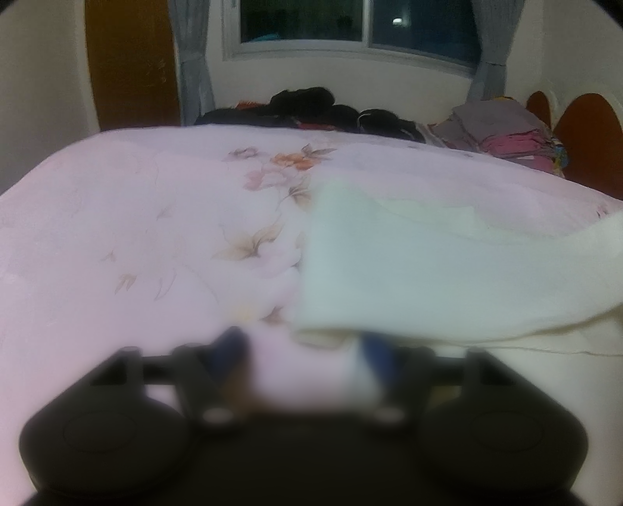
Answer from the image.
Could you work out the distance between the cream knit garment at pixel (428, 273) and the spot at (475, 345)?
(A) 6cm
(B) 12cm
(A) 6cm
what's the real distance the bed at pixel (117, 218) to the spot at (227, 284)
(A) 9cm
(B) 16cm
(B) 16cm
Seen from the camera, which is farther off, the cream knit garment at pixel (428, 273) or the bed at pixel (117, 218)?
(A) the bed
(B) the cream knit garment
(A) the bed
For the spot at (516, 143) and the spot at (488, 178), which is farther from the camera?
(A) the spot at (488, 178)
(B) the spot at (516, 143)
(B) the spot at (516, 143)
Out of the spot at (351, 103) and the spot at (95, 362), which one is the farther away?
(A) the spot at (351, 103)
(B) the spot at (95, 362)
(A) the spot at (351, 103)
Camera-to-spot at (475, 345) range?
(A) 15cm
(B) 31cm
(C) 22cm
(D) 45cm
(A) 15cm
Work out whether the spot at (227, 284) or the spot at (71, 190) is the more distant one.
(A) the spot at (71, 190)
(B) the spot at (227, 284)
(A) the spot at (71, 190)
